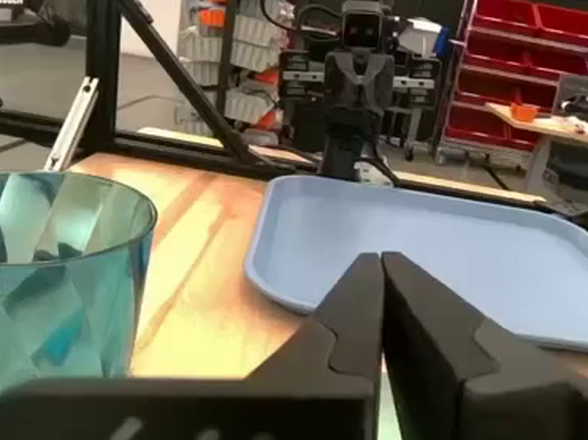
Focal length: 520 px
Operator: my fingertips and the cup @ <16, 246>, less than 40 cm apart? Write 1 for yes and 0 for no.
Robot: 1
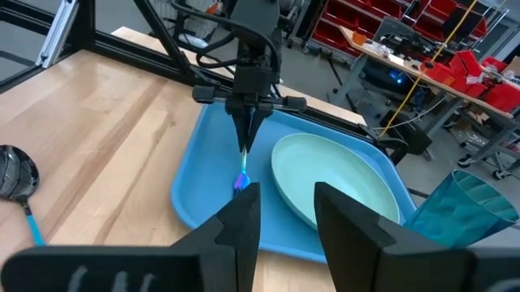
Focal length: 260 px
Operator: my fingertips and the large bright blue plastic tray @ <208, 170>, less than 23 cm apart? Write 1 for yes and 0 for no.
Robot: 0
